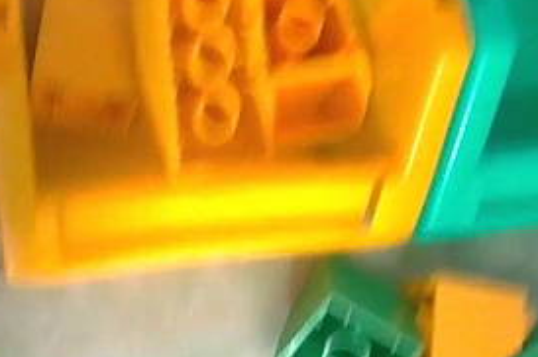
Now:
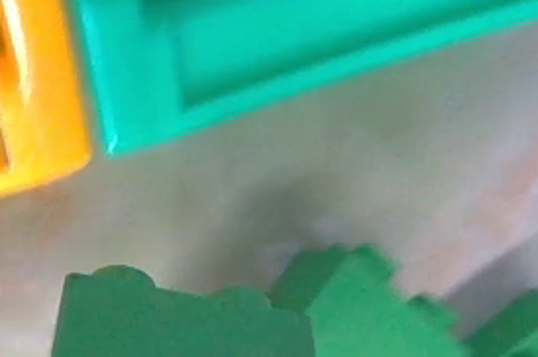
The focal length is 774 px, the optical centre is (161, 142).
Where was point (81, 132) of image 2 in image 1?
[416, 216]
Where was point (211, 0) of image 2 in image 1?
[507, 155]
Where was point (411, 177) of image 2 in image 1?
out of view
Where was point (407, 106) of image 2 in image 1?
out of view
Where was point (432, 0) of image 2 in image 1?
out of view
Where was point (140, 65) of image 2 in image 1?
[464, 183]
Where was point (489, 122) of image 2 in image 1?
out of view
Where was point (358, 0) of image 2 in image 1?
out of view
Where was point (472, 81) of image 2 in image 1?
out of view
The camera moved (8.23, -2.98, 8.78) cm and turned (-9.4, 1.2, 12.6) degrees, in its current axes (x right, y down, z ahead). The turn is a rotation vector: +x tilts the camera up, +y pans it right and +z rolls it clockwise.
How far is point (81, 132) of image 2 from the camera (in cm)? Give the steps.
Same point in image 1: (416, 216)
Lens distortion: small
With the camera's turn undone = (416, 216) rotated by (9.4, -1.2, -12.6) degrees = (395, 34)
Disparity in x = 395 − 81 = 314 px
Pixels from centre = 395 − 161 = 234 px
Depth = (focal length × move right − pixels from centre × move ahead) ÷ disparity = (774 × 8.23 − 234 × 8.78) ÷ 314 = (6370.02 − 2054.52) ÷ 314 = 4315.5 ÷ 314 = 13.7 cm
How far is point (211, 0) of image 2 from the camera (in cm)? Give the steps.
Same point in image 1: (507, 155)
Lens distortion: small
With the camera's turn undone = (507, 155) rotated by (9.4, -1.2, -12.6) degrees = (475, -47)
Disparity in x = 475 − 211 = 264 px
Pixels from centre = 475 − 161 = 314 px
Depth = (focal length × move right − pixels from centre × move ahead) ÷ disparity = (774 × 8.23 − 314 × 8.78) ÷ 264 = (6370.02 − 2756.92) ÷ 264 = 3613.1 ÷ 264 = 13.7 cm
